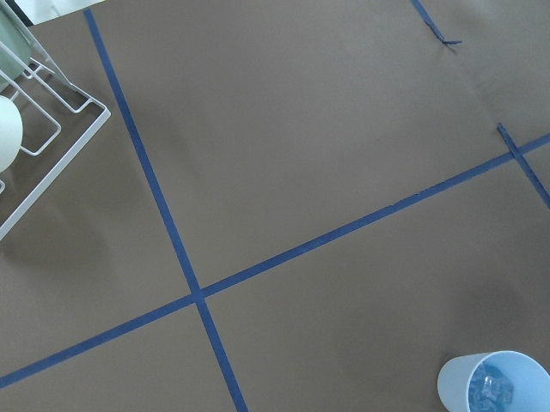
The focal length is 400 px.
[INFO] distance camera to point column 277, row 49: 50.0 cm
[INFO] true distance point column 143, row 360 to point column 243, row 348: 9.9 cm
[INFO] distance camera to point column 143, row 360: 39.6 cm
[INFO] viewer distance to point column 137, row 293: 41.3 cm
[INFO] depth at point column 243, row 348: 40.1 cm
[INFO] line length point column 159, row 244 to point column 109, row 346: 11.2 cm
